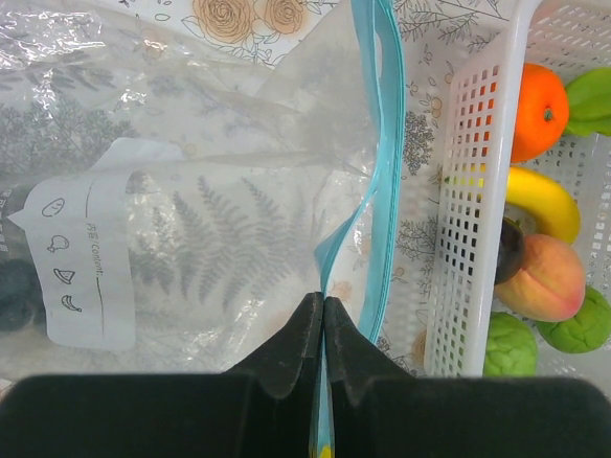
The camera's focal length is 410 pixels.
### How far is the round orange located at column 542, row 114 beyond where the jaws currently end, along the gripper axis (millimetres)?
The round orange located at column 542, row 114: 198 millimetres.

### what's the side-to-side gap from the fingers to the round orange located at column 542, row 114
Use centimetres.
Best guess: 16.4 centimetres right.

